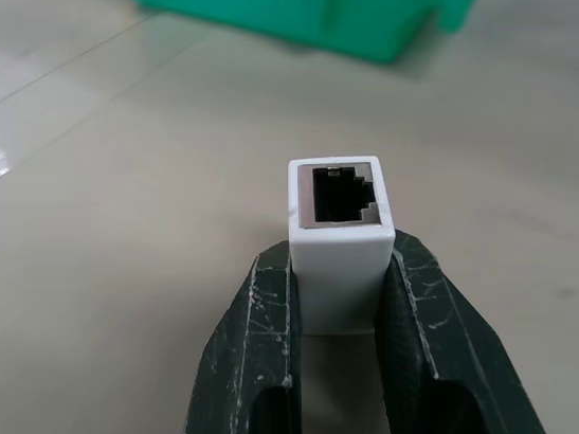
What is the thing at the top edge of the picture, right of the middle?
A blurry green object
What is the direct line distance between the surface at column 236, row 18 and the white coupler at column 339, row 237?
approximately 15.4 centimetres
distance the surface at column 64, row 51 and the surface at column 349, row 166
approximately 16.9 centimetres
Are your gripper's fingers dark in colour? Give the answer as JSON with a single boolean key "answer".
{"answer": true}
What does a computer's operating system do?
It manages the computer's hardware and lets other programs run on it.
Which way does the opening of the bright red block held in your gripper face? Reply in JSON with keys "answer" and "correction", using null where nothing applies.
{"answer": null, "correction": "The block held in the gripper is white, not red."}
